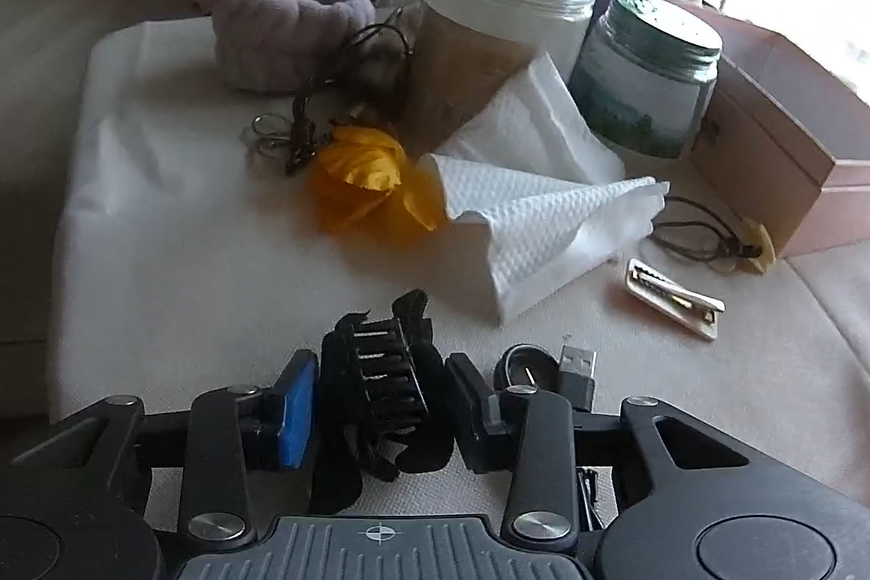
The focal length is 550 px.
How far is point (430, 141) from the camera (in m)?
0.246
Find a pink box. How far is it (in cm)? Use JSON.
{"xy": [788, 146], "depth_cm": 22.8}
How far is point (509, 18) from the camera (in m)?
0.196
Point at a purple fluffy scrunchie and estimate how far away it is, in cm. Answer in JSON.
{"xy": [271, 23], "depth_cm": 25.8}
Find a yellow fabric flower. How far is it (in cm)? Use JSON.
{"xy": [361, 176], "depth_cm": 20.5}
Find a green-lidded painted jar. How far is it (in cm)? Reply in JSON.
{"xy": [644, 77], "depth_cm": 24.3}
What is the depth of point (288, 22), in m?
0.259
